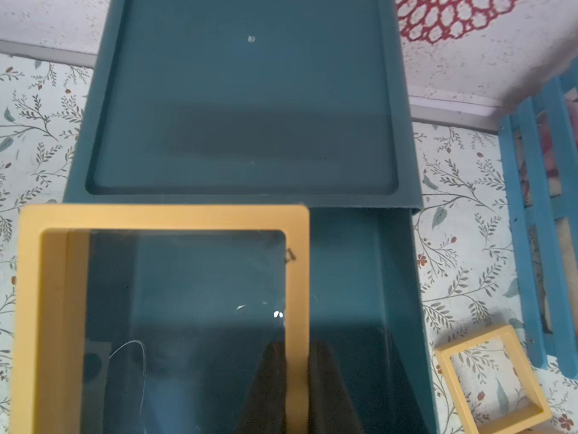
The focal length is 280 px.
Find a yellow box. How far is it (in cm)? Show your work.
Location: (535, 414)
Edge pixels: (453, 400), (532, 369)
Size in the image = √((532 - 453)² + (400 - 369)²) = 85 px
Physical size ≈ 9.4 cm
Depth = focal length · physical size / size in the image = 280 · 9.4 / 85 = 31.0 cm
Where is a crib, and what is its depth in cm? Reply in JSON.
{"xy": [541, 217], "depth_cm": 33.0}
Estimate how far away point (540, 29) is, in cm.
32.1
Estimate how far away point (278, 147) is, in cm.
17.0
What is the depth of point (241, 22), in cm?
19.6
